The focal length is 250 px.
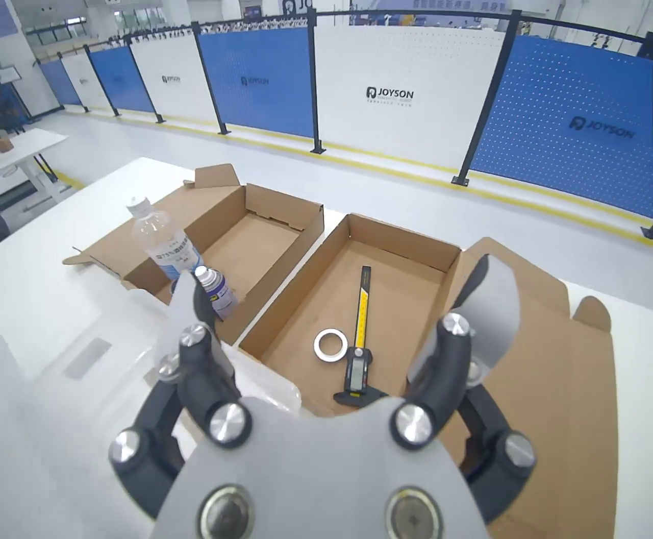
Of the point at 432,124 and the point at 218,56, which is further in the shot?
the point at 218,56

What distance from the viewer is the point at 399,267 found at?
464 mm

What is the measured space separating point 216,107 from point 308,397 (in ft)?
12.411

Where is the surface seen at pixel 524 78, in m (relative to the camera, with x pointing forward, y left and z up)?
(1.505, -1.327, 1.206)

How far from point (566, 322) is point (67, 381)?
2.359 feet

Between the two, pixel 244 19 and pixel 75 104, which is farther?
pixel 75 104

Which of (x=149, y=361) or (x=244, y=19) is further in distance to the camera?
(x=244, y=19)

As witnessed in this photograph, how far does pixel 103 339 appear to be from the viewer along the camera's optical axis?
318 millimetres

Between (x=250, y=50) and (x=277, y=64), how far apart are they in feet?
1.088

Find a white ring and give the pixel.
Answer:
(331, 345)

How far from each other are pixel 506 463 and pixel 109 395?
0.477 m

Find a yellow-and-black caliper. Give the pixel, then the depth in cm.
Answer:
(360,326), 38.0 cm

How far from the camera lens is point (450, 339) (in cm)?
7.8

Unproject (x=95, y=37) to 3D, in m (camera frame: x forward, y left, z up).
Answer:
(3.624, 3.938, 3.814)

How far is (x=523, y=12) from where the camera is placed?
51.56 inches

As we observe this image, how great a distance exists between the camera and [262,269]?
1.571 feet

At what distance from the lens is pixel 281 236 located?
538 millimetres

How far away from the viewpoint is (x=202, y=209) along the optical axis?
0.524m

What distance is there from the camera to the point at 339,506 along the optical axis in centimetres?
4.5
